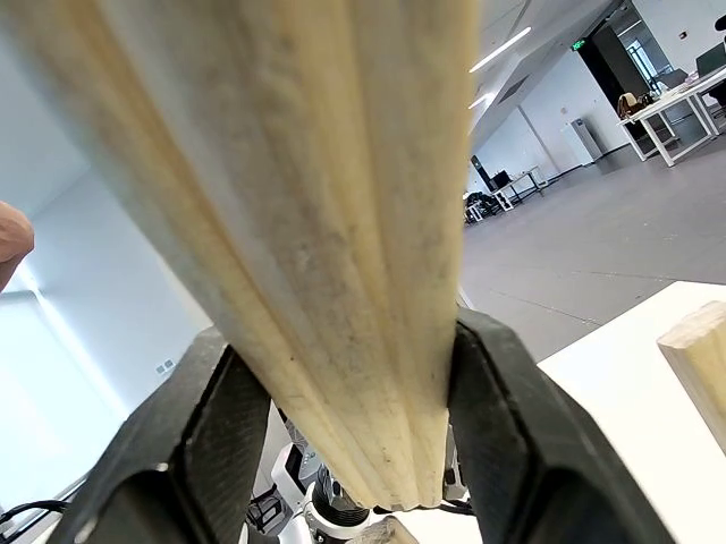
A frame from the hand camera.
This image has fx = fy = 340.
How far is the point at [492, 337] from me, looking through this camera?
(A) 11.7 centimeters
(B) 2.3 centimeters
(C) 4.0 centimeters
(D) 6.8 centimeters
D
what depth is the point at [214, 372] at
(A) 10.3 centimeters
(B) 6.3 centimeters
B
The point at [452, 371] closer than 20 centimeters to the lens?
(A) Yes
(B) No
A
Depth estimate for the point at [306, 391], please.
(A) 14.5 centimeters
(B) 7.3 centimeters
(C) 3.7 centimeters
B
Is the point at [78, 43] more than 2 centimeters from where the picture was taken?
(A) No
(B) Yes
B
